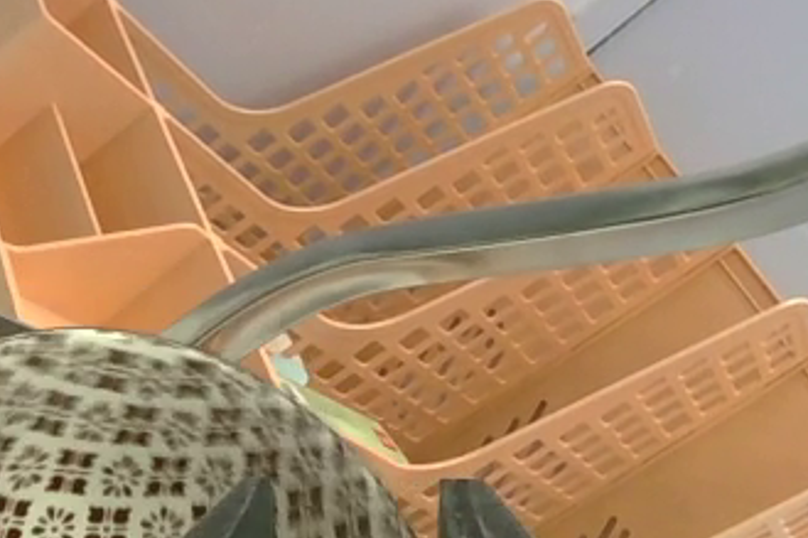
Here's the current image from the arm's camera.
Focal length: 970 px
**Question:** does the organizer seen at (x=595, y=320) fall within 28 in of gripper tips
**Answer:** Yes

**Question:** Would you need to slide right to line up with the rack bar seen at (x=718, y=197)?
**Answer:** Yes

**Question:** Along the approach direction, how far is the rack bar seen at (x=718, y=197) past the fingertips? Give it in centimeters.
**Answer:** About 7 cm, forward only.

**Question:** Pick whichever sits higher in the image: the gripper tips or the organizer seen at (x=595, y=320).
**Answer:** In the image, the organizer seen at (x=595, y=320) appears higher than the gripper tips.

